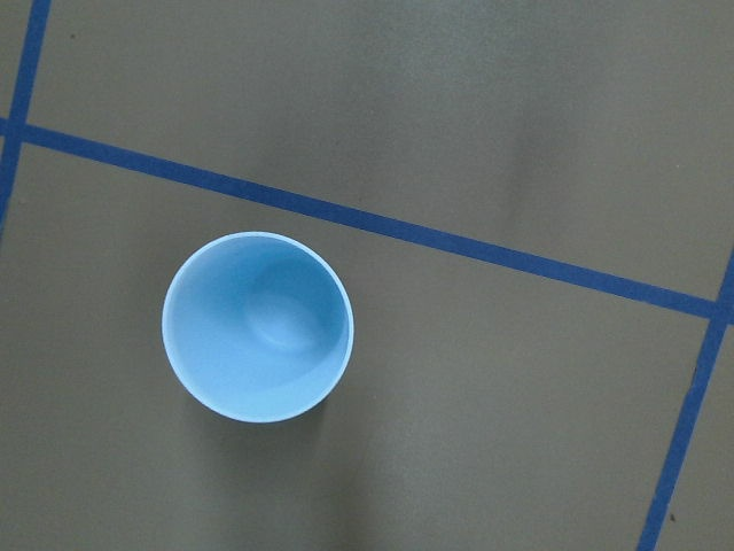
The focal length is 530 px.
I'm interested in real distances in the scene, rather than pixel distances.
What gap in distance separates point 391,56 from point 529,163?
0.093 meters

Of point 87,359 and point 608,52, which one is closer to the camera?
point 608,52

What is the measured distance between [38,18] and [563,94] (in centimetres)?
28.5

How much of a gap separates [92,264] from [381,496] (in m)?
0.208

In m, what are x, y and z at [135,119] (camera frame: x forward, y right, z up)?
(0.287, -0.126, 0.083)

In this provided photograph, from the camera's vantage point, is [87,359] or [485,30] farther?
[87,359]

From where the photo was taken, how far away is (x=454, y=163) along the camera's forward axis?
11.21 inches

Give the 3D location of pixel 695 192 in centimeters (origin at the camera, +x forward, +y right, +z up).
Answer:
(28.3, 17.6, 4.4)

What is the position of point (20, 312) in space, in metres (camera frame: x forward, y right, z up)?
(0.297, -0.196, -0.022)

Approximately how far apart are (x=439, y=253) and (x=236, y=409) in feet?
0.444

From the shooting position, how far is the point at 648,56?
0.277m

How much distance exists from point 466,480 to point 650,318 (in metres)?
0.136

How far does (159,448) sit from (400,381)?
0.468 ft

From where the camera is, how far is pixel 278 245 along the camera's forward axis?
234mm

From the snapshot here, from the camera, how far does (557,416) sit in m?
0.295

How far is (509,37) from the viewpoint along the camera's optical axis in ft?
0.914

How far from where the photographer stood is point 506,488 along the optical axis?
0.981ft

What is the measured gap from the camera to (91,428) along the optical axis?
302 mm

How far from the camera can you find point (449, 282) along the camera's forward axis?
290mm

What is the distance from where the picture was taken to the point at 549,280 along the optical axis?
28.9 cm
